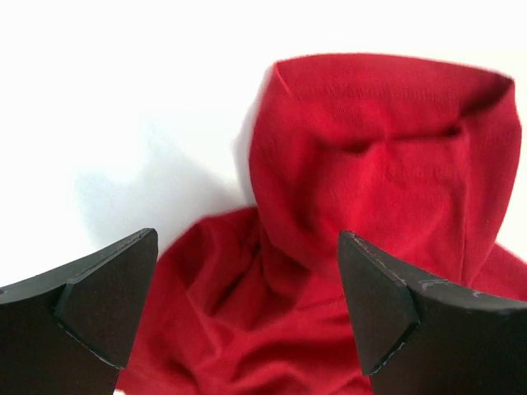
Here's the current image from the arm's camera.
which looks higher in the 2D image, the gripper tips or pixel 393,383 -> The gripper tips.
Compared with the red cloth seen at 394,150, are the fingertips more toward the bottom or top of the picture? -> Bottom.
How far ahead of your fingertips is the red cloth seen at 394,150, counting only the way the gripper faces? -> ~2 in.
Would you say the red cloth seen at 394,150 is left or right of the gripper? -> Right.
